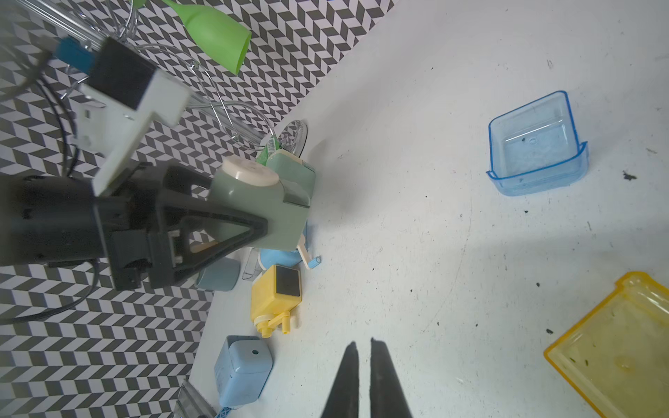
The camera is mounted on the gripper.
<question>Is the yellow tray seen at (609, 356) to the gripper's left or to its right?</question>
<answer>Right</answer>
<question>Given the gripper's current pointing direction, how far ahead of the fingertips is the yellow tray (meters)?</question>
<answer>~0.016 meters</answer>
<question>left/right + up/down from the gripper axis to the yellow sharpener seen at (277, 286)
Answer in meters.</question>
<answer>0.096 meters left / 0.136 meters down</answer>
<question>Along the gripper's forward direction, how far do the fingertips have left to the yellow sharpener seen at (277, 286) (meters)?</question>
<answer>~0.180 meters</answer>
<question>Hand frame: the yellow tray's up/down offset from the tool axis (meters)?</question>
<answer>0.027 meters down</answer>
